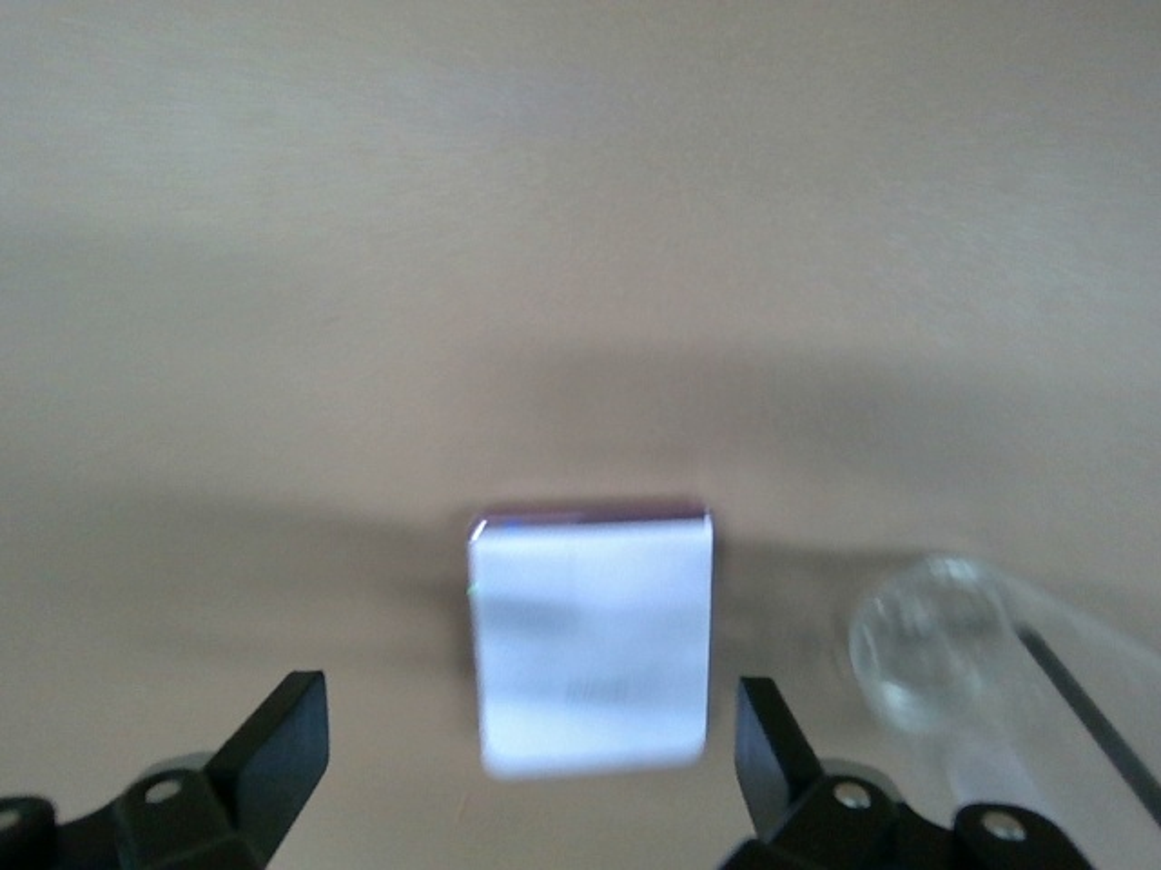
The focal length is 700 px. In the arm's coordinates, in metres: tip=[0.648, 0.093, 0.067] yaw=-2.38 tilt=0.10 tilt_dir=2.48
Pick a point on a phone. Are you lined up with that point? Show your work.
Phone: pixel (592, 640)
Where the gripper would land: (546, 590)
Gap right in the image ≈ 0.014 m
Gap up in the image ≈ -0.019 m
Image right, in the arm's axes = (cos(yaw), sin(yaw)) = (cos(-2.38), sin(-2.38)) = (-0.724, -0.690)
Image up, in the arm's axes = (-sin(yaw), cos(yaw)) = (0.690, -0.724)
Move = gap right × image right + gap up × image up = 0.014 × (-0.724, -0.690) + (-0.019) × (0.690, -0.724) = (-0.023, 0.004) m
Goal = tip + move = (0.648, 0.093) + (-0.023, 0.004) = (0.625, 0.097) m
Distance to move = √((-0.023)² + 0.004²) = 0.023 m
Lined up (within 0.02 m)? 0.023 ≥ 0.02, so no
